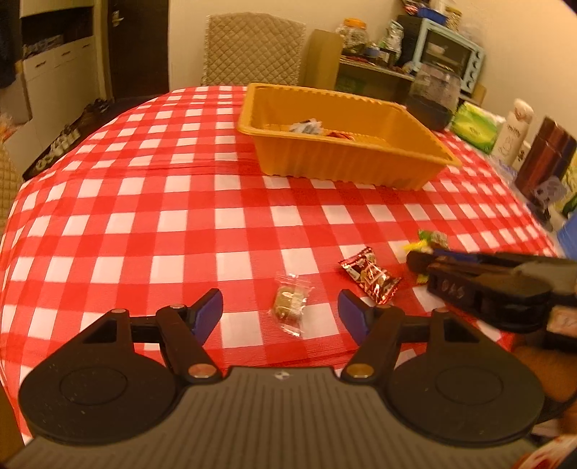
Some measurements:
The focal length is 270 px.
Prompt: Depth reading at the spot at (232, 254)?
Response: 22.3 cm

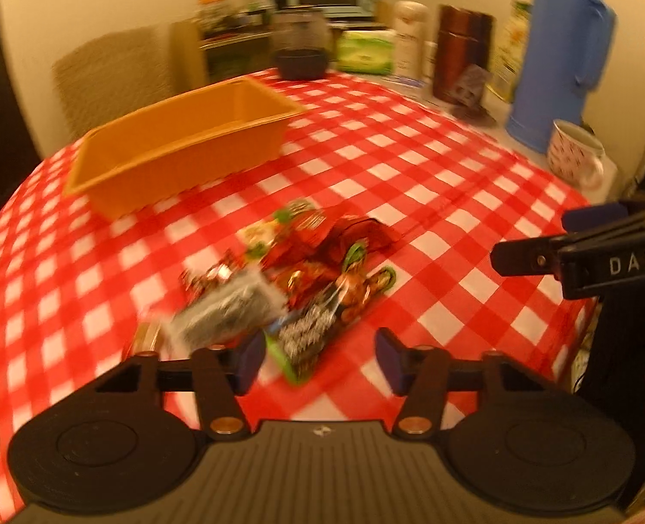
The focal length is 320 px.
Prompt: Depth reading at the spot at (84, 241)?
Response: 28.5 cm

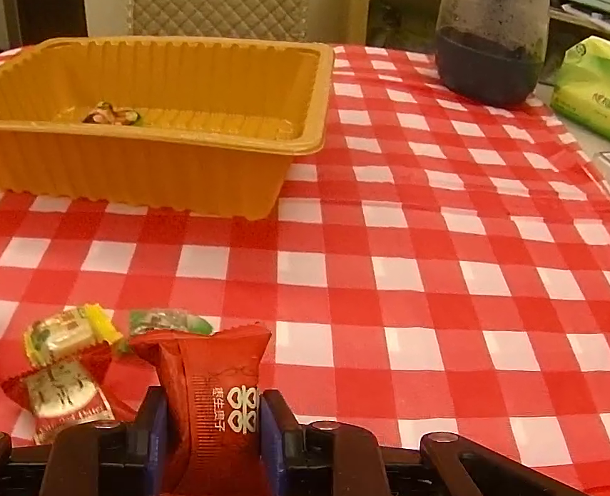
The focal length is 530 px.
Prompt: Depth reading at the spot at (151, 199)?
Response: 32.5 cm

